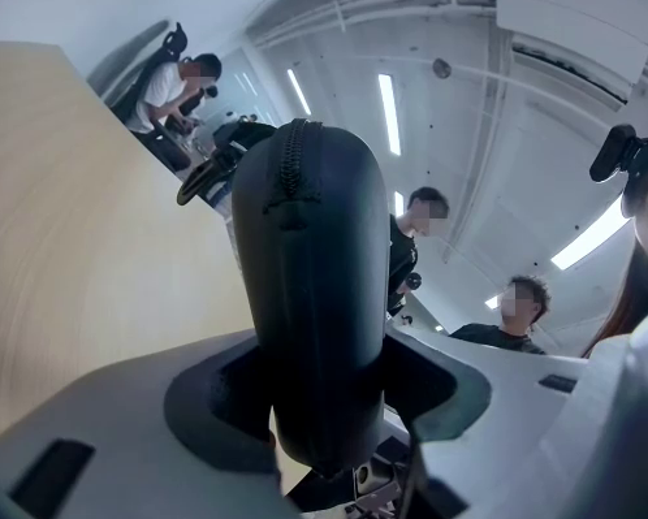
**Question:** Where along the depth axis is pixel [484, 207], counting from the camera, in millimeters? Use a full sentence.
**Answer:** The distance from the camera to pixel [484, 207] is 2479 mm.

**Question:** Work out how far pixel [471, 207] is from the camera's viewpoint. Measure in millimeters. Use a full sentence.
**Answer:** From the lens, pixel [471, 207] is about 2688 mm away.

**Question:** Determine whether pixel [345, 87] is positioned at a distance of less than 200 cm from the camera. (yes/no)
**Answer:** No.

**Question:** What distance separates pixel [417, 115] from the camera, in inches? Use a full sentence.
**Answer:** The z-distance from the camera to pixel [417, 115] is 97.6 in.

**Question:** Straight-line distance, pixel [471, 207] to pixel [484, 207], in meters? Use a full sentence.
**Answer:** Pixel [471, 207] and pixel [484, 207] are 0.232 m apart.

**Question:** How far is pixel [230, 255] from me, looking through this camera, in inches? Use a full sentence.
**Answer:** The distance from the camera to pixel [230, 255] is 29.2 in.

